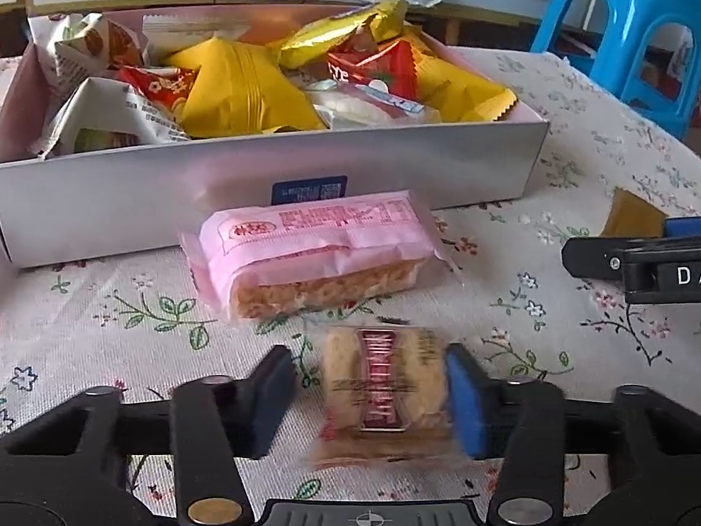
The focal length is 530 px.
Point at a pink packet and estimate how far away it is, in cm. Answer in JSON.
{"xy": [258, 263], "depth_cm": 16.4}
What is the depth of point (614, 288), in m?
0.228
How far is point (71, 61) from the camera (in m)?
0.226
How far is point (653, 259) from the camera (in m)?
0.169
